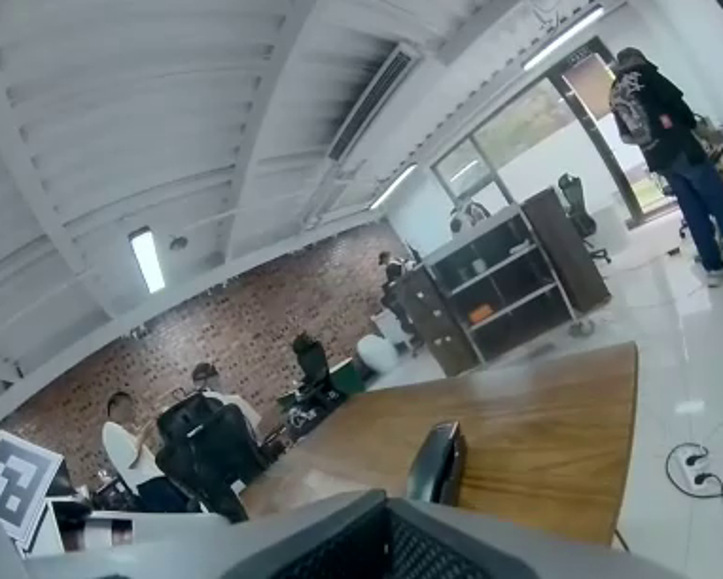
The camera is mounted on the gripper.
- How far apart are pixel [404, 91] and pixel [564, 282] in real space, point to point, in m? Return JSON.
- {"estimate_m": 2.05}
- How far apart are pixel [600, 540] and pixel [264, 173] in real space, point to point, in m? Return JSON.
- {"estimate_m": 3.35}
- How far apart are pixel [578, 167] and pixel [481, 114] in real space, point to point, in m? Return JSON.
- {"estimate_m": 1.53}
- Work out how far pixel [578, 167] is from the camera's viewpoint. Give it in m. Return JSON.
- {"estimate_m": 3.14}
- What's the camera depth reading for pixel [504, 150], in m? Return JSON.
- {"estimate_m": 3.80}
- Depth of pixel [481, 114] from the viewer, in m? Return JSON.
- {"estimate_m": 3.77}
